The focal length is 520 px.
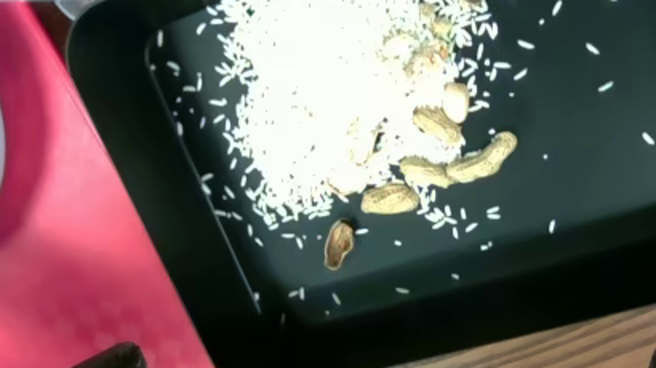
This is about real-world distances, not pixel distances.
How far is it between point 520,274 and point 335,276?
0.302ft

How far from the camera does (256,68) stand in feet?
0.80

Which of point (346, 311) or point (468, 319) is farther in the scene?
point (346, 311)

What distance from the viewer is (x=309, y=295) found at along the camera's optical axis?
0.895 ft

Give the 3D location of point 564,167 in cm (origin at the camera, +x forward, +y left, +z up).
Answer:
(22.2, -10.6, 0.8)

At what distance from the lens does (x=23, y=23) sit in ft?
0.87

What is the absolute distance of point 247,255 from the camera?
274 mm

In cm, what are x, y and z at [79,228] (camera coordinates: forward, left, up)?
(29.3, 13.0, -2.3)

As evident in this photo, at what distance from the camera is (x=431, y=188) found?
23.9 cm

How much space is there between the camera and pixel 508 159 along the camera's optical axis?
8.95 inches

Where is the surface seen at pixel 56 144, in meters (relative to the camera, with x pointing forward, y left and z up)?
(0.281, 0.136, 0.020)

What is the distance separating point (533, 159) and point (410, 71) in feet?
0.22

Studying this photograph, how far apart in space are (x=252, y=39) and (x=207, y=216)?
0.296 feet

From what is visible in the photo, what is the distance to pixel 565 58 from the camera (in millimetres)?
209

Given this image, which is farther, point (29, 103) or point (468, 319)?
point (29, 103)

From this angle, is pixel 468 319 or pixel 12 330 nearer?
pixel 468 319

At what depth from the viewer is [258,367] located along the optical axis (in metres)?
0.26

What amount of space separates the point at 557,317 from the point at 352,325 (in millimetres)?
103

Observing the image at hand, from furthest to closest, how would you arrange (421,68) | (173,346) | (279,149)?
(173,346) > (279,149) > (421,68)

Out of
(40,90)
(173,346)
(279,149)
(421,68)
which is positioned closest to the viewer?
(421,68)

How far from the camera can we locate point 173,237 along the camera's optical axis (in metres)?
0.25

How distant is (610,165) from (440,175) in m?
0.08

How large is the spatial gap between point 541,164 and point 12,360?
32.2 centimetres
